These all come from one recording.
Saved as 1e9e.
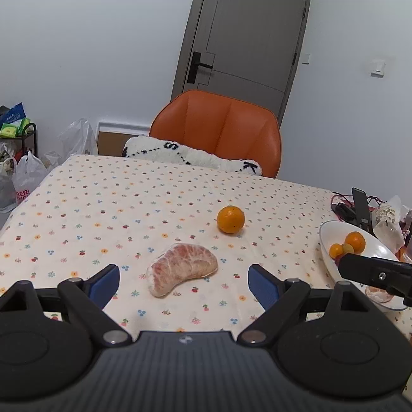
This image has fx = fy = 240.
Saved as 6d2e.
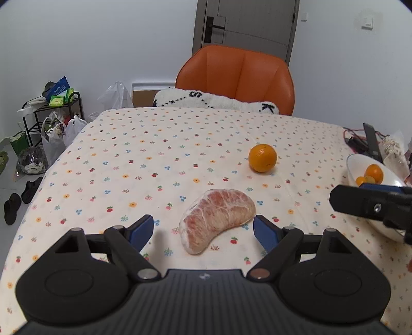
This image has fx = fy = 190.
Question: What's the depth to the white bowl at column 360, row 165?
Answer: Around 265 millimeters.

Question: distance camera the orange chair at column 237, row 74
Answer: Around 718 millimeters.

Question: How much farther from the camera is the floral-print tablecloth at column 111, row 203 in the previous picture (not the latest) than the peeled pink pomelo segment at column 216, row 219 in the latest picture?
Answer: 164 millimeters.

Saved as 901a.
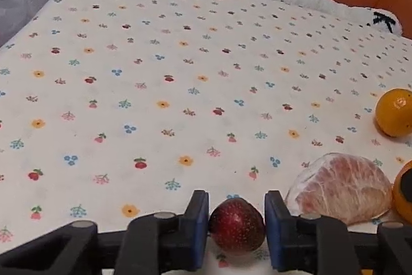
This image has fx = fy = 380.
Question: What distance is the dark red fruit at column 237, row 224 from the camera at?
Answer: Around 145 millimeters.

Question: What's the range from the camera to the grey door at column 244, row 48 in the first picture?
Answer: Around 1358 millimeters.

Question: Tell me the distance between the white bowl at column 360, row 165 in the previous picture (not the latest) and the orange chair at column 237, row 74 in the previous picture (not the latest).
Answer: Around 618 millimeters.

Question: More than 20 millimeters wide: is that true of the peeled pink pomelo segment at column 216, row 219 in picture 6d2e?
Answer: Yes.

